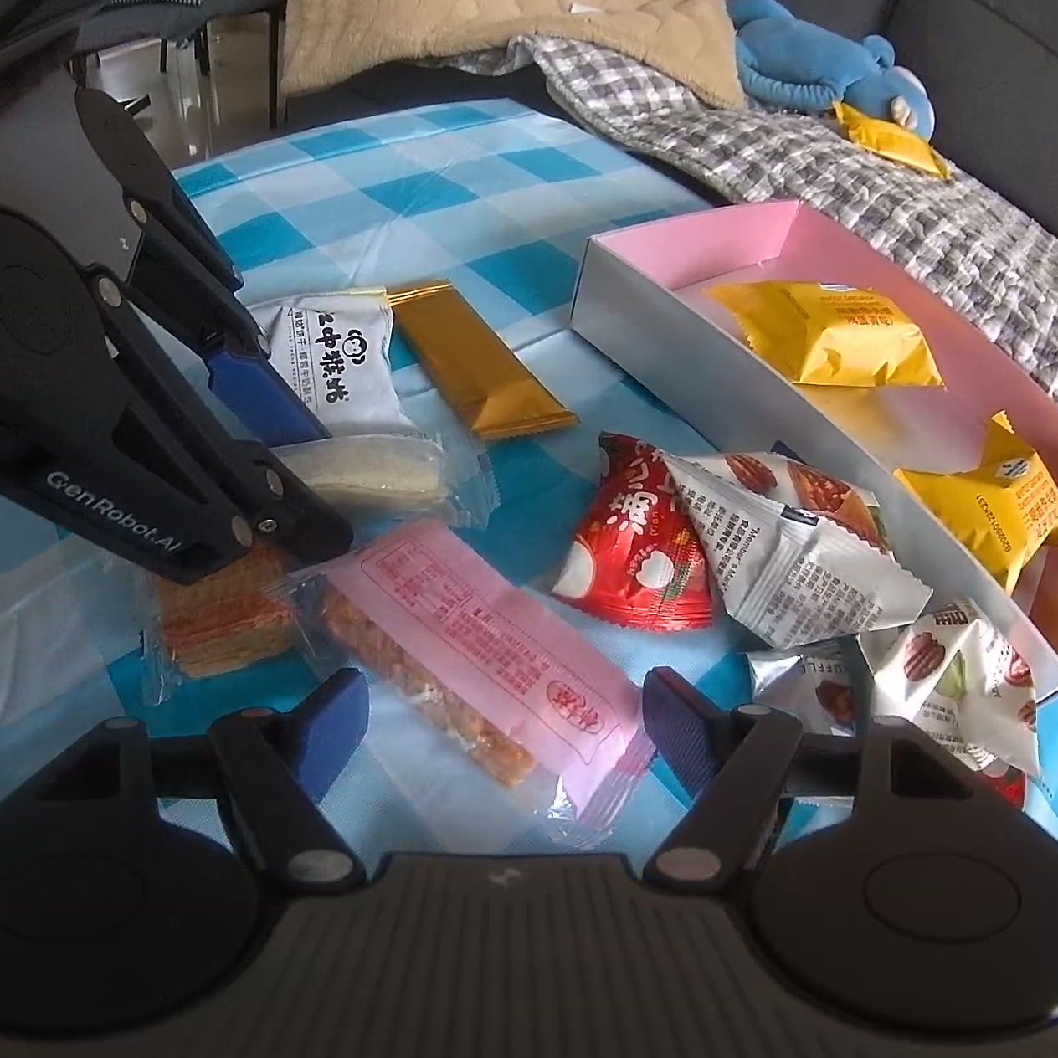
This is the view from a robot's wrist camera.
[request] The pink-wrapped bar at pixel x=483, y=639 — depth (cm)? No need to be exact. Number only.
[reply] 14
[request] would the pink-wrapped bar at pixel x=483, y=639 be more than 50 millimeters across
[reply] No.
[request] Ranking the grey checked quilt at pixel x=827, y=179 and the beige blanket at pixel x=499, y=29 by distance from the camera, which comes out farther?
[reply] beige blanket
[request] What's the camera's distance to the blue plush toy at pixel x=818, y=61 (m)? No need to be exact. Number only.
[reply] 0.48
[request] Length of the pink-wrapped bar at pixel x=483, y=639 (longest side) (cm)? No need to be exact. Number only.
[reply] 8
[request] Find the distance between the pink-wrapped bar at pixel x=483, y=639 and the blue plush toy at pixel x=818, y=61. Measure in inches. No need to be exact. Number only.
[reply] 29
